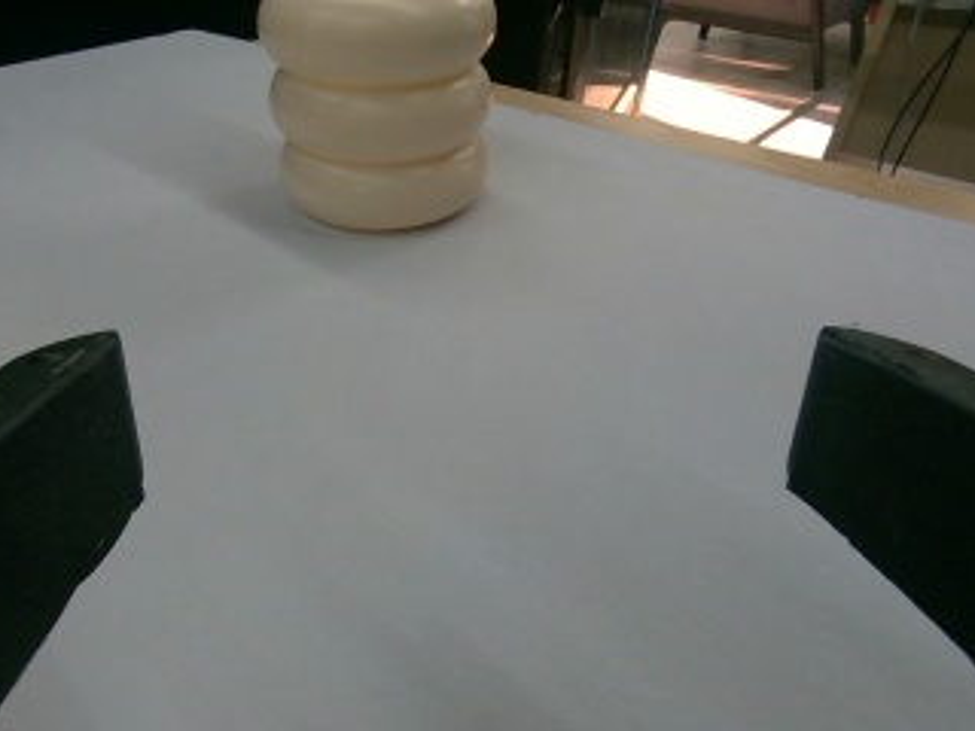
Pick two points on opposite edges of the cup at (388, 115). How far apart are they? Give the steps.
Physical span ≈ 9.5 cm
Edges: (272, 115), (485, 115)
Span in pixels = 485 - 272 = 213 px
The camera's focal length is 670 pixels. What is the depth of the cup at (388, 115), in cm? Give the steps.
Depth = focal length × physical span / span in pixels = 670 × 9.5 / 213 = 29.9 cm
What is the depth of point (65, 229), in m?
0.317
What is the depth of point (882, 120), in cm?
124.3
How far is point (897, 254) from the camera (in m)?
0.292
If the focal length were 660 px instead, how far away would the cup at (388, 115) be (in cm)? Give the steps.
Depth = focal length × physical span / span in pixels = 660 × 9.5 / 213 = 29.4 cm
